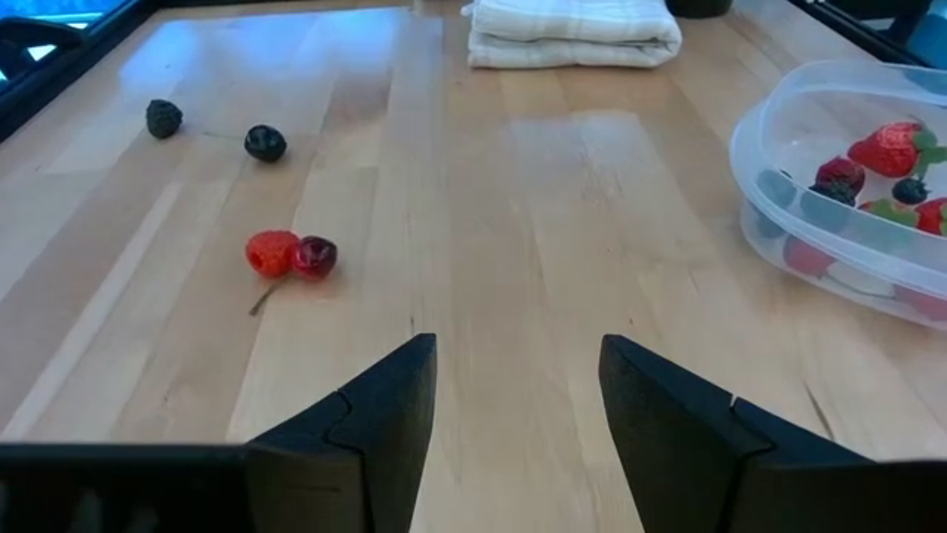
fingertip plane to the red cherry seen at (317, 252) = 0.131 m
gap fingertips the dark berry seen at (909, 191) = 0.279 m
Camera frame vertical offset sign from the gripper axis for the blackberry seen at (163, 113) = up
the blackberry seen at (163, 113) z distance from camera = 0.343 m
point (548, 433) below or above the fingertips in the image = below
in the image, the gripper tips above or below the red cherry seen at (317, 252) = below
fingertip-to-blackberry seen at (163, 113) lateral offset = left 0.238 m
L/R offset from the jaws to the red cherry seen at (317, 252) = left 0.090 m
